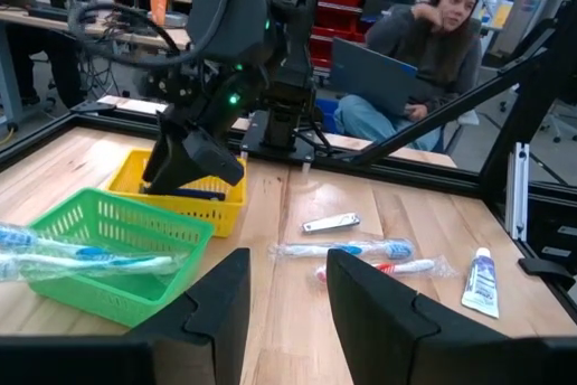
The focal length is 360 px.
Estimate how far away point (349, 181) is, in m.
0.603
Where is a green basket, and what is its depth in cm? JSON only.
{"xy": [124, 225], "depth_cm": 38.8}
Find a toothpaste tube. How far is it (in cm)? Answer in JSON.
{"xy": [480, 298], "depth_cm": 39.5}
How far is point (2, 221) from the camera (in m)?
0.409
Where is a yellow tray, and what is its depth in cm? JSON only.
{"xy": [218, 213], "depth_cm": 40.5}
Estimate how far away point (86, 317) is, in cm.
31.5
